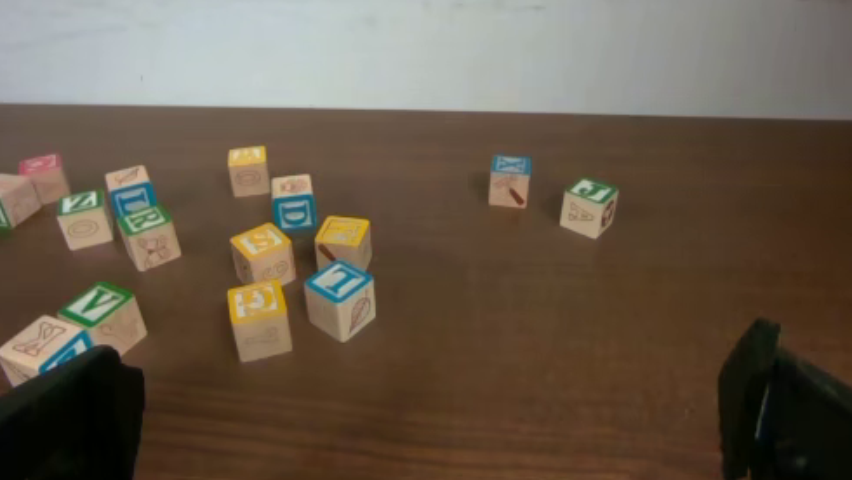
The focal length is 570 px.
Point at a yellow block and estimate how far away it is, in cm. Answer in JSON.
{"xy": [258, 301], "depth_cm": 31.9}
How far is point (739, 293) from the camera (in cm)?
36.5
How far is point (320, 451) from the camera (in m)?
0.271
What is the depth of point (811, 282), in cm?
37.2
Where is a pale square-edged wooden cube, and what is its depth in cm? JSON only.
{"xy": [49, 343], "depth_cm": 29.4}
